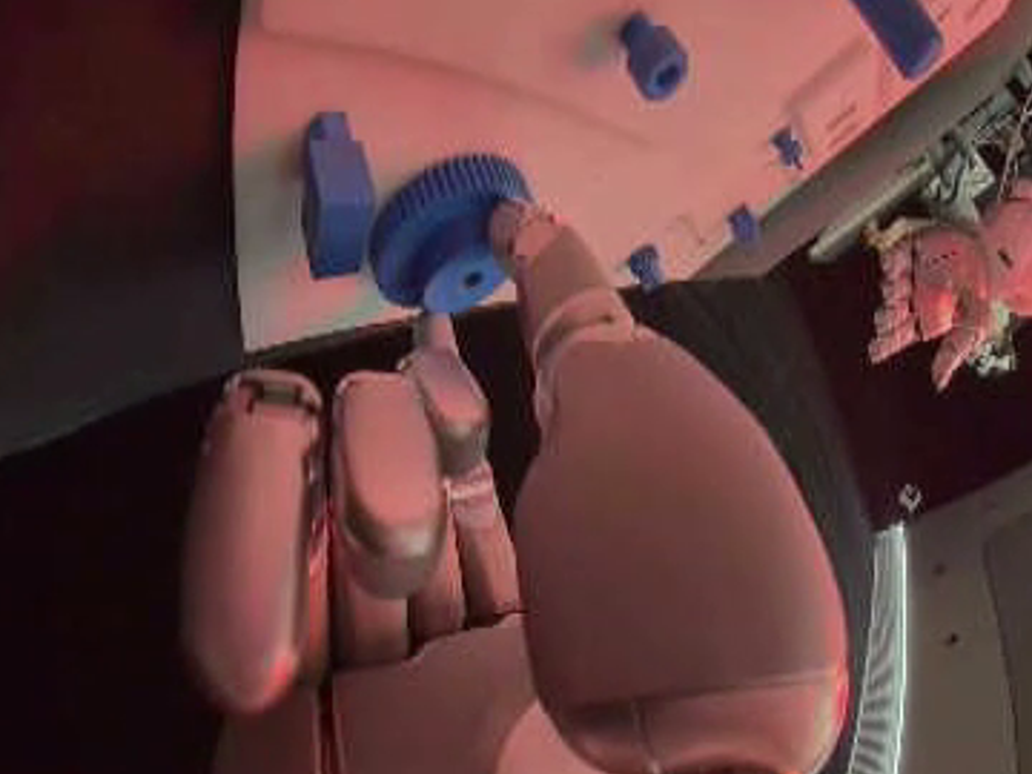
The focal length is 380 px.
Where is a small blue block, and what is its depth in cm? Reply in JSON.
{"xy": [333, 193], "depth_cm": 7.2}
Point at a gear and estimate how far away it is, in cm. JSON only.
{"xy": [448, 233], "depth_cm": 11.6}
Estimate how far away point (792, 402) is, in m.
1.413
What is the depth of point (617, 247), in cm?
22.5
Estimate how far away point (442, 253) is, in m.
0.115
